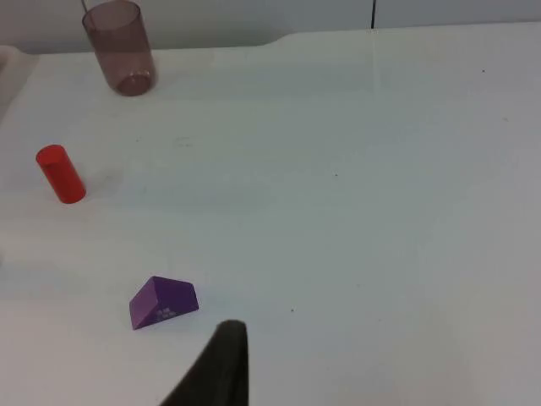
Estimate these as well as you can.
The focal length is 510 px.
[request] What depth does the camera see the point at <429, 320> at, in meters?
[reply] 0.432 metres
[request] How far is it from the point at <478, 68> over to the point at <434, 315>, in meters?
[reply] 0.376 metres
[request] Please give distance of the point at <267, 164> from the point at <117, 293>. Use meters.
[reply] 0.213 metres
[request] Identify whichever of the point at <287, 185> and the point at <511, 328> lies farther from the camera.
[reply] the point at <287, 185>
[request] Is the distance from the camera to the point at <117, 293> greater than the distance to the point at <478, 68>?
[reply] nope
[request] Which one is more distant from the lens: the point at <434, 315> or the point at <267, 164>?
[reply] the point at <267, 164>
